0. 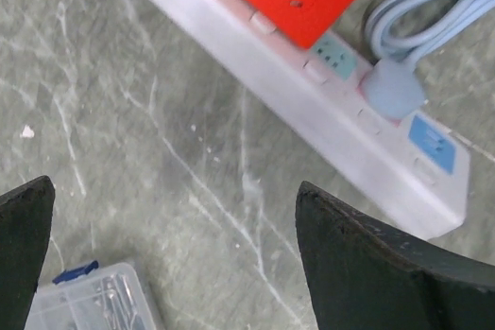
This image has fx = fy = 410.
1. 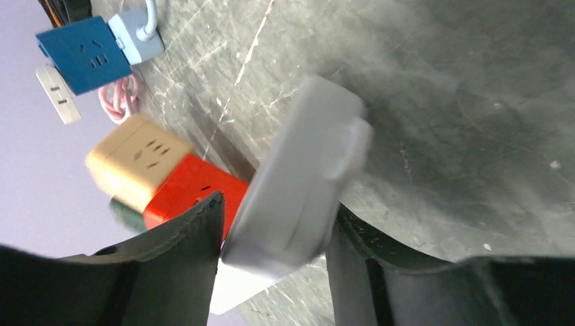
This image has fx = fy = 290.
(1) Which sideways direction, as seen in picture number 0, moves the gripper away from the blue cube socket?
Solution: Left.
